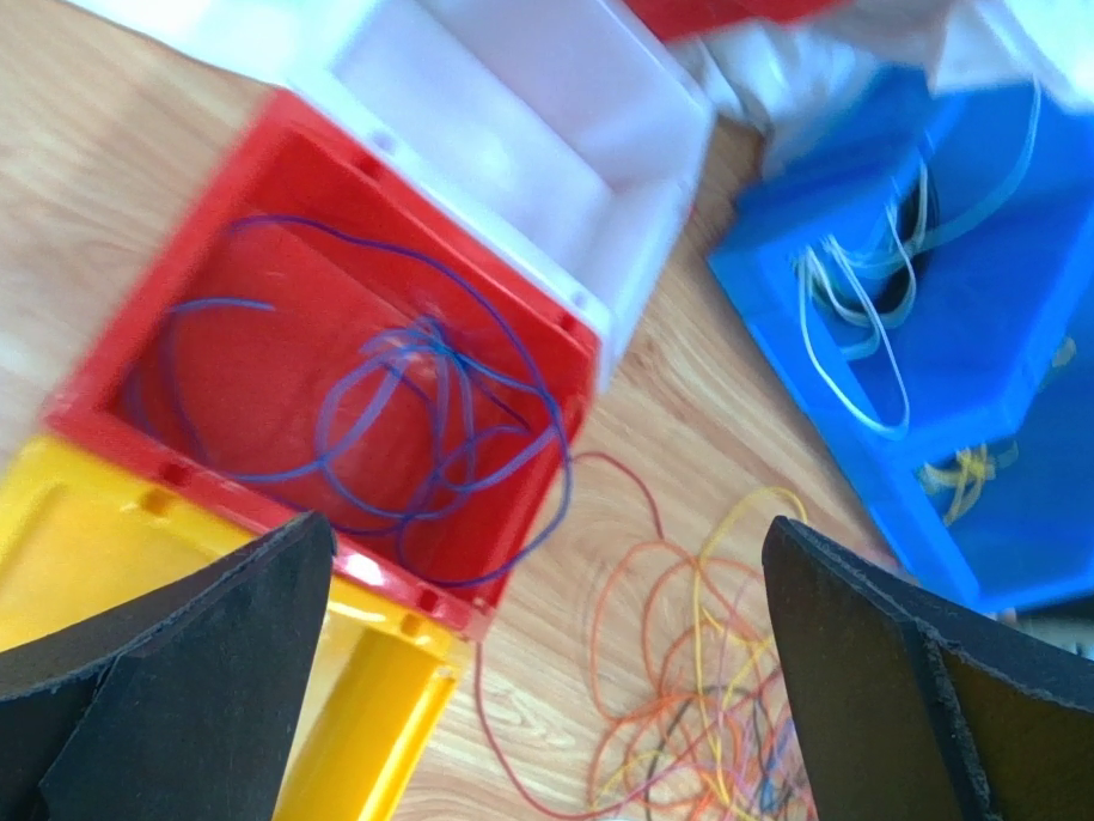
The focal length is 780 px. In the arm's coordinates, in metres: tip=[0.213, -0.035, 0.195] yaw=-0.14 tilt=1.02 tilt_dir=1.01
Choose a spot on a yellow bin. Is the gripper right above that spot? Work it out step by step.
Yellow bin: at (86, 536)
Where the gripper would land: (283, 490)
Error right in the picture ≈ -0.067 m
Error up in the picture ≈ -0.016 m
Picture right, in the arm's axes = (cos(yaw), sin(yaw)) = (cos(-0.14), sin(-0.14)) = (0.990, -0.140)
Picture up, in the arm's axes = (-sin(yaw), cos(yaw)) = (0.140, 0.990)
Move = error right × picture right + error up × picture up = -0.067 × (0.990, -0.140) + (-0.016) × (0.140, 0.990) = (-0.069, -0.006) m
Goal = tip + move = (0.213, -0.035) + (-0.069, -0.006) = (0.144, -0.041) m
Length of the move = √((-0.069)² + (-0.006)²) = 0.069 m
Lined up (within 0.02 m)? 0.069 ≥ 0.02, so no
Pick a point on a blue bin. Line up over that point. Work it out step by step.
Blue bin: at (1037, 279)
Where the gripper would land: (283, 490)
Error right in the picture ≈ 0.397 m
Error up in the picture ≈ 0.119 m
Picture right, in the arm's axes = (cos(yaw), sin(yaw)) = (cos(-0.14), sin(-0.14)) = (0.990, -0.140)
Picture up, in the arm's axes = (-sin(yaw), cos(yaw)) = (0.140, 0.990)
Move = error right × picture right + error up × picture up = 0.397 × (0.990, -0.140) + 0.119 × (0.140, 0.990) = (0.410, 0.062) m
Goal = tip + move = (0.213, -0.035) + (0.410, 0.062) = (0.623, 0.027) m
Length of the move = √(0.410² + 0.062²) = 0.415 m
Lined up before moving (within 0.02 m)? 0.415 ≥ 0.02, so no
